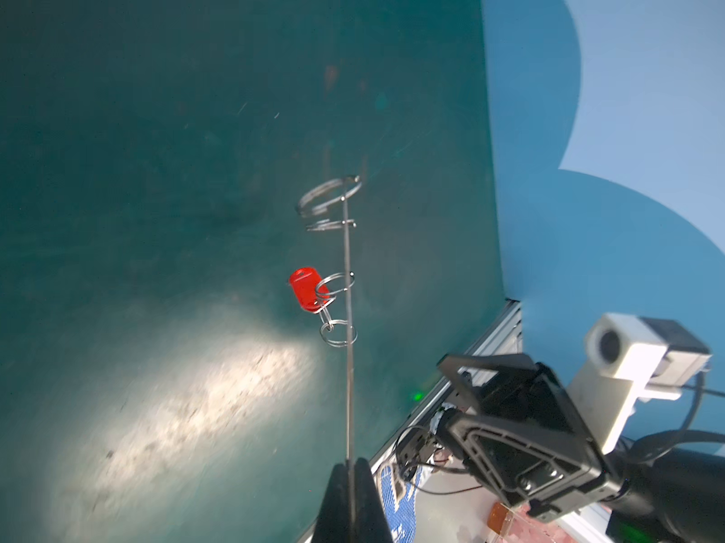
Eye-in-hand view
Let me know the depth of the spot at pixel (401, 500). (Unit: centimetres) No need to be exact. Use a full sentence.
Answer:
In camera coordinates, the spot at pixel (401, 500) has a depth of 45 cm.
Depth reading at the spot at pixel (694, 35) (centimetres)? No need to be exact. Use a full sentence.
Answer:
Seen from the camera, the spot at pixel (694, 35) lies at a depth of 38 cm.
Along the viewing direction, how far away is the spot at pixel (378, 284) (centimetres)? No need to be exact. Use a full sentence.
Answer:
The spot at pixel (378, 284) has a depth from the camera of 38 cm.
